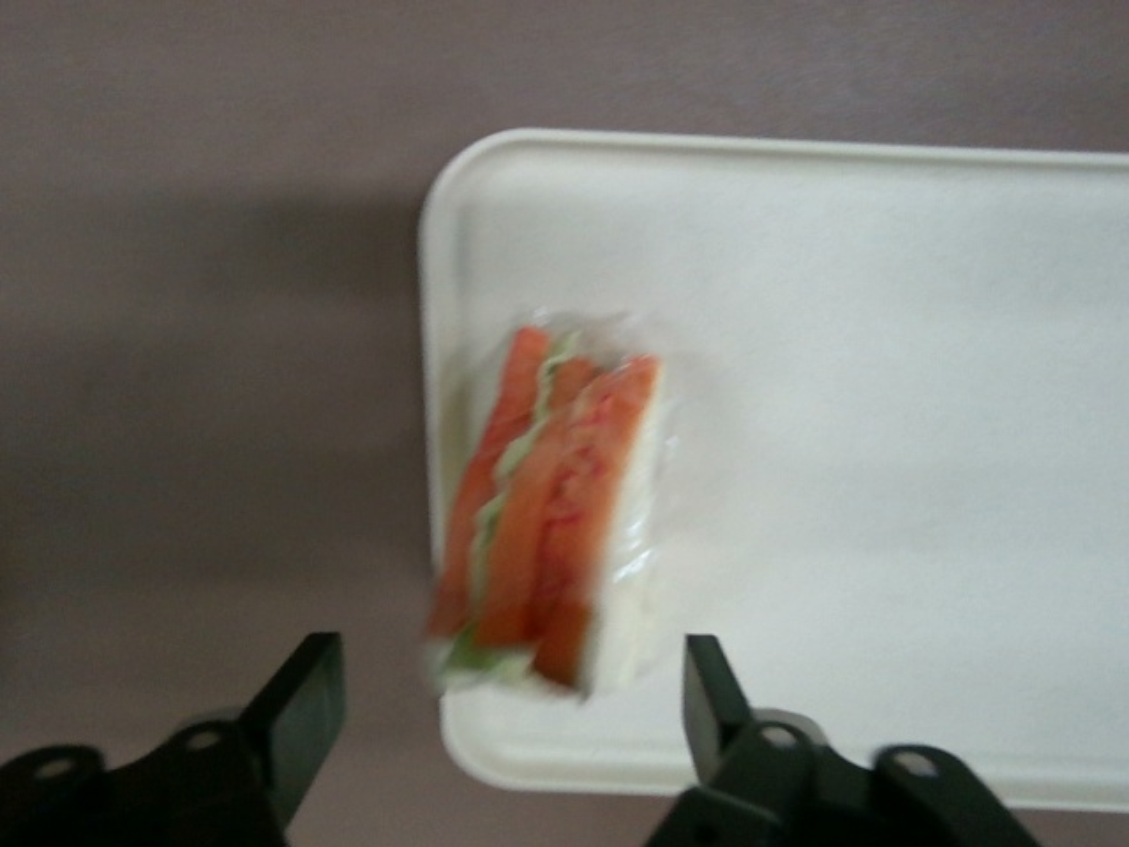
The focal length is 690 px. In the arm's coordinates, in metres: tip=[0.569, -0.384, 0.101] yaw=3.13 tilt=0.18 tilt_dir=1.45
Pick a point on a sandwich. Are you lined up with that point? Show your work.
Sandwich: pixel (553, 510)
Spot straight below the gripper: (518, 651)
Error right in the picture ≈ 0.008 m
Error up in the picture ≈ 0.025 m
Picture right, in the arm's axes = (cos(yaw), sin(yaw)) = (cos(3.13), sin(3.13)) = (-1.000, 0.012)
Picture up, in the arm's axes = (-sin(yaw), cos(yaw)) = (-0.012, -1.000)
Move = error right · picture right + error up · picture up = 0.008 · (-1.000, 0.012) + 0.025 · (-0.012, -1.000) = (-0.008, -0.025) m
Target = tip + move = (0.569, -0.384) + (-0.008, -0.025) = (0.561, -0.409) m
Length of the move = √((-0.008)² + (-0.025)²) = 0.026 m
Lined up (within 0.02 m)? 0.026 ≥ 0.02, so no
